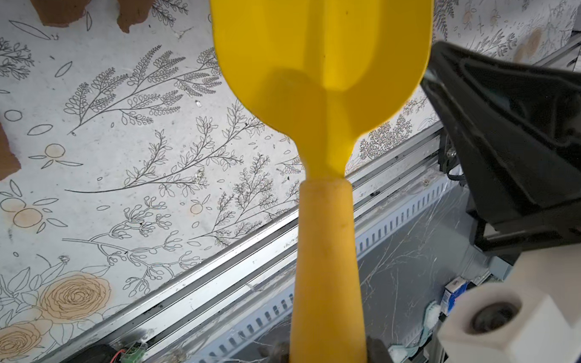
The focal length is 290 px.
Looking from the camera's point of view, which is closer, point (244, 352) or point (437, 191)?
point (244, 352)

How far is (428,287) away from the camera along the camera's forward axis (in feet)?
1.846

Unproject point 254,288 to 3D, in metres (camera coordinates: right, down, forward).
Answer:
(-0.035, 0.106, 0.304)

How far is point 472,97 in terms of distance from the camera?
11.3 centimetres

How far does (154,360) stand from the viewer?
10.82 inches

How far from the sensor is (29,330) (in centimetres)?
21.6

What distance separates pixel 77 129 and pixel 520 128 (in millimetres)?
230

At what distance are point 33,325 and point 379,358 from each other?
24.5 centimetres

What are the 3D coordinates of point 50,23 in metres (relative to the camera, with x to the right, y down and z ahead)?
(-0.117, -0.072, 0.159)

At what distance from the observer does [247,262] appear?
0.946 ft

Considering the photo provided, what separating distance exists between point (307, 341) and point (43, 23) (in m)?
0.186

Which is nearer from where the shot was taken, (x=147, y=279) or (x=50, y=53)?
(x=50, y=53)

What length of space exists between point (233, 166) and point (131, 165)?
6.9 centimetres

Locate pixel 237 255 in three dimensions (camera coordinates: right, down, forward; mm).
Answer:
(-48, 67, 279)

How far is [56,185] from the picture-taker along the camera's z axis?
0.190 metres

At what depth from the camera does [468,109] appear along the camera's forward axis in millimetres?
115

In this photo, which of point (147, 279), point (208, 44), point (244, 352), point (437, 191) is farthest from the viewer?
point (437, 191)

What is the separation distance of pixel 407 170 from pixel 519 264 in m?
0.246

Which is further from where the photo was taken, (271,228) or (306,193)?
(271,228)

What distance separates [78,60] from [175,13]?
0.188ft

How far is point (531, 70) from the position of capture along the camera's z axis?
121 mm

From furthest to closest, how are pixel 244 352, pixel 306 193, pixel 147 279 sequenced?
1. pixel 244 352
2. pixel 147 279
3. pixel 306 193

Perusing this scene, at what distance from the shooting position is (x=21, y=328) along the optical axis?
21.3cm
